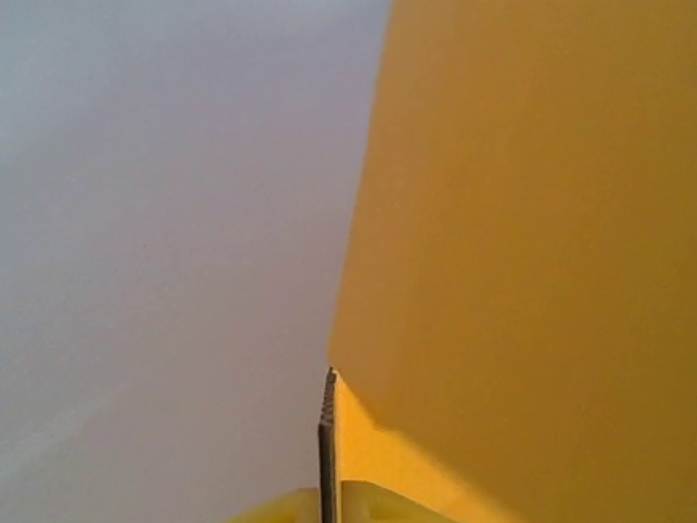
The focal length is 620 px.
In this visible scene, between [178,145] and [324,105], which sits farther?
[324,105]

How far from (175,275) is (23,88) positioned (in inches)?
3.05

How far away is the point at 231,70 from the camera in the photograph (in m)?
0.242

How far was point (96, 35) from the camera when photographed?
217mm

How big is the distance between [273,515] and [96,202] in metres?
0.148

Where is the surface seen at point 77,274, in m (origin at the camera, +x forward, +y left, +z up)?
(0.185, 0.083, -0.004)

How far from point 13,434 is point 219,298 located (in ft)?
0.245

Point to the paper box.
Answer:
(572,228)

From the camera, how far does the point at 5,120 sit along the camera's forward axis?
0.624 feet

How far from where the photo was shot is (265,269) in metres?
0.220

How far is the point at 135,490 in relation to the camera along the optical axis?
173 mm

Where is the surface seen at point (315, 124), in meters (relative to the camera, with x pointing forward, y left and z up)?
(0.254, 0.014, 0.055)

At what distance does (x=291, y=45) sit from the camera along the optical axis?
0.262 metres

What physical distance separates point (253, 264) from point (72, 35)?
0.100m

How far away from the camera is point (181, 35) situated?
23.6 centimetres

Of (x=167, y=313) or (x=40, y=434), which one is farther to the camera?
(x=167, y=313)

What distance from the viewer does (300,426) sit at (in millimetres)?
206

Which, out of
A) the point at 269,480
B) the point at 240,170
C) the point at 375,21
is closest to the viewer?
the point at 269,480
